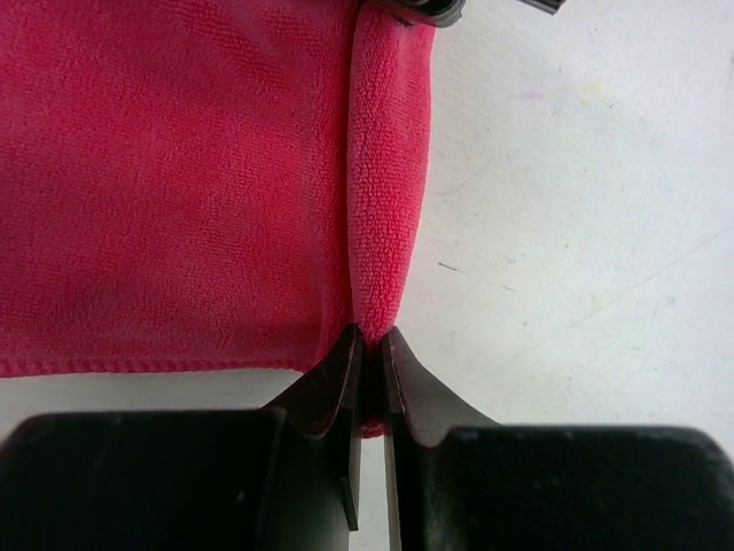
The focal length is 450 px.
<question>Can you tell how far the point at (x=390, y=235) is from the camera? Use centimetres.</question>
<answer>Maybe 13.9 centimetres.</answer>
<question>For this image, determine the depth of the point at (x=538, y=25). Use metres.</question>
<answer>Roughly 0.190 metres from the viewpoint.</answer>
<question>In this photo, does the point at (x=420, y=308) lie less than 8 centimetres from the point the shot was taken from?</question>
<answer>nope</answer>
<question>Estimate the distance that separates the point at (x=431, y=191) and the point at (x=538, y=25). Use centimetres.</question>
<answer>The distance is about 8.6 centimetres.</answer>
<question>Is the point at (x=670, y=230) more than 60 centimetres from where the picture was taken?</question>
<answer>nope</answer>
